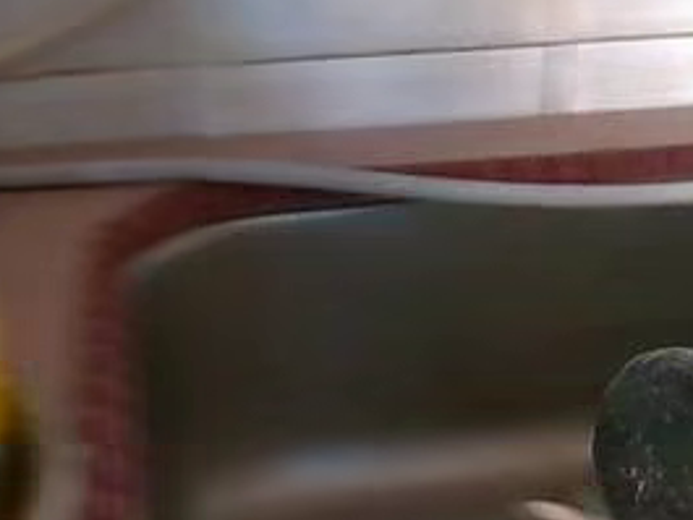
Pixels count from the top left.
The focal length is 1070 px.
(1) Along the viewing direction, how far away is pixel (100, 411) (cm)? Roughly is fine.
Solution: 29
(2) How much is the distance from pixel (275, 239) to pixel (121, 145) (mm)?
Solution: 108
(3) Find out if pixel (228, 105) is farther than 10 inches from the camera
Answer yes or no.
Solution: yes
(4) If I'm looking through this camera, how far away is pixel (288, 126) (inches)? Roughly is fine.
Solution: 21
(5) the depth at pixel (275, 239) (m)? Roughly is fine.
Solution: 0.46
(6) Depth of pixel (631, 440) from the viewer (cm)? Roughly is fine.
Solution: 10
